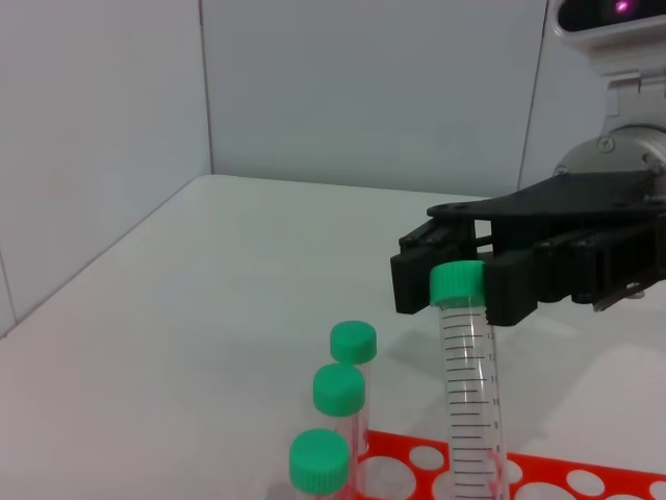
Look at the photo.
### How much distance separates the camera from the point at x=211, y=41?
0.742 m

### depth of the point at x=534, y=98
0.711 m

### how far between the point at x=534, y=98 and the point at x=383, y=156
0.181 m

